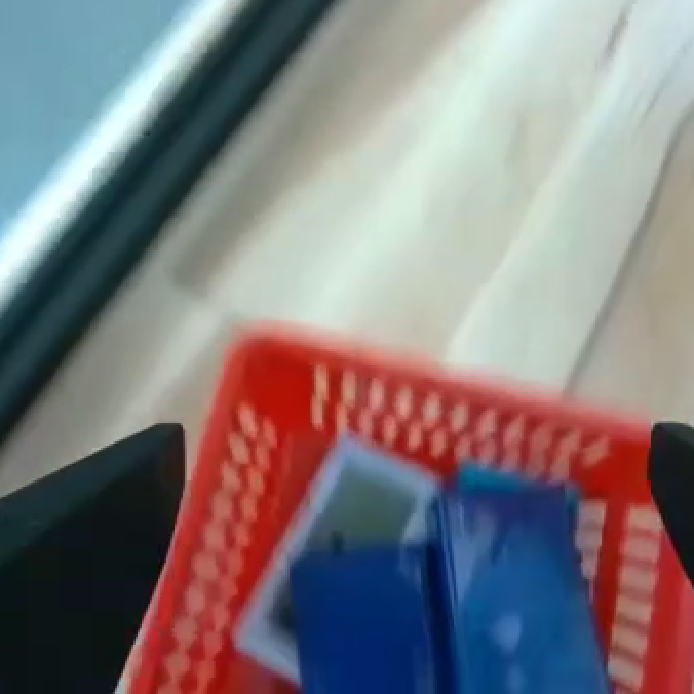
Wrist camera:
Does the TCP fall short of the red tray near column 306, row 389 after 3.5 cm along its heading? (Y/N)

Y.

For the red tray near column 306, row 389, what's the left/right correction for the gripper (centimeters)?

My estimate is 2.4 cm left.

